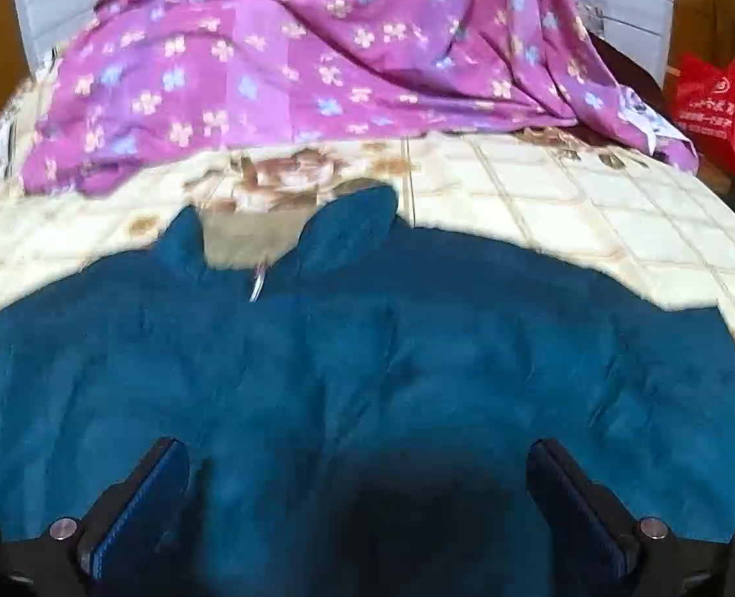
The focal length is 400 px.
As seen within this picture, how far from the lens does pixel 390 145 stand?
1.583 ft

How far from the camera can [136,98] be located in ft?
1.606

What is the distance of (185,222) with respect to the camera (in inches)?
11.63

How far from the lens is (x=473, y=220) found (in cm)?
34.7

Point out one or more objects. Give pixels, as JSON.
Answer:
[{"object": "teal puffer jacket", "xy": [335, 385]}]

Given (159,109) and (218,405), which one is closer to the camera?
(218,405)

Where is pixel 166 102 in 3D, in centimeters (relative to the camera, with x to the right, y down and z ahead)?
(-30.0, -30.5, 50.7)

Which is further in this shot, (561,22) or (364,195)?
(561,22)

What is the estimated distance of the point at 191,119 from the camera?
0.530 metres

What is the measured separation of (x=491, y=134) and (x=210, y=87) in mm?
456

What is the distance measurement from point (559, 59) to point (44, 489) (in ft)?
2.973

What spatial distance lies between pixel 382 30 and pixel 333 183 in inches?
18.03

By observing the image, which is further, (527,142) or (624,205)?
(527,142)

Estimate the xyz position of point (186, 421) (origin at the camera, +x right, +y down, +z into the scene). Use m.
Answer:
(-0.076, 0.051, 0.152)

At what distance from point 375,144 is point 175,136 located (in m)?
0.303

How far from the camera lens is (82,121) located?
0.486 meters

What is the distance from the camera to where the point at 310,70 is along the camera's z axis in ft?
2.110

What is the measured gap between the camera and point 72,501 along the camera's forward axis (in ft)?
0.393
